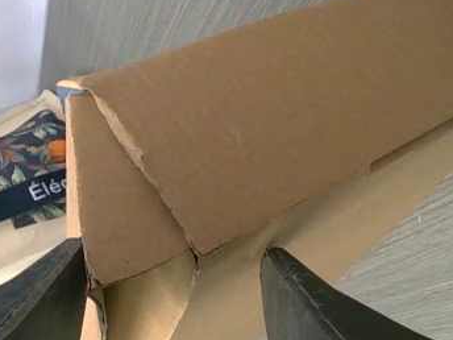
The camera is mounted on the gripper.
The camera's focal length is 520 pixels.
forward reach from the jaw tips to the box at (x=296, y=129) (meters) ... 0.026
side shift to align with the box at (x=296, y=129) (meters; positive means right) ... 0.035
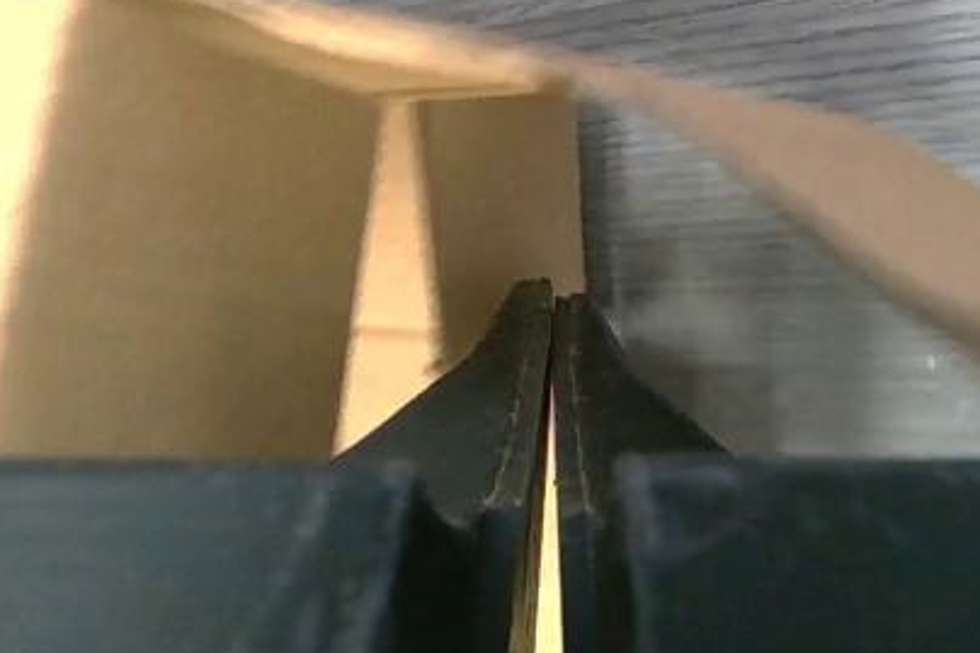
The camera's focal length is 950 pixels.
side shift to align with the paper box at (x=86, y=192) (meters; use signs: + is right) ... -0.042
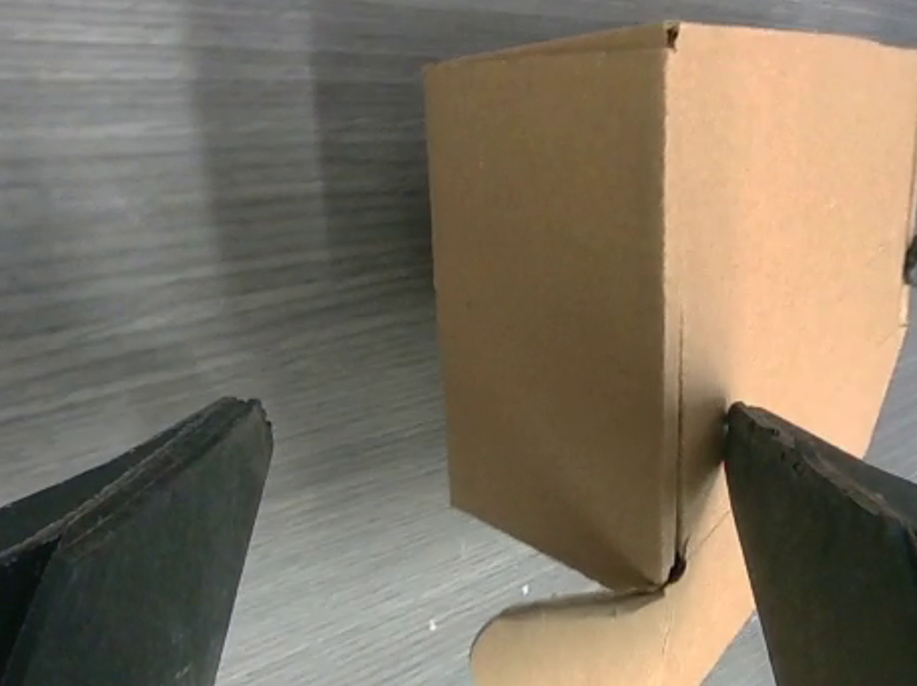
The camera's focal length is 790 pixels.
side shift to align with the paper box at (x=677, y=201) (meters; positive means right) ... 0.029
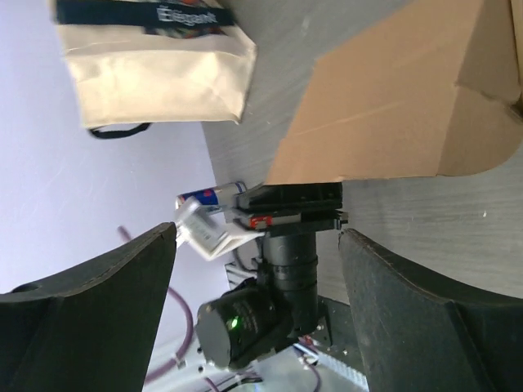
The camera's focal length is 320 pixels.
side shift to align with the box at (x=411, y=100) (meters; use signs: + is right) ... 0.087
